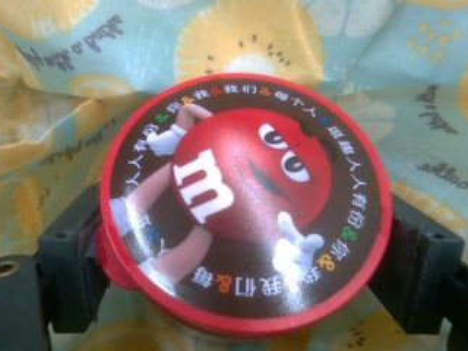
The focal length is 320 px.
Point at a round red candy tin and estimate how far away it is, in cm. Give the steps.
Pixel: (246, 201)
Edge pixels: (102, 198), (390, 212)
Span in pixels = √((390 - 102)² + (212 - 198)²) = 288 px
Physical span ≈ 5.9 cm
Depth = focal length · physical span / span in pixels = 320 · 5.9 / 288 = 6.6 cm
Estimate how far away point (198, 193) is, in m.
0.064
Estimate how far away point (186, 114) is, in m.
0.073
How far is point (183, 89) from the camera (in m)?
0.077
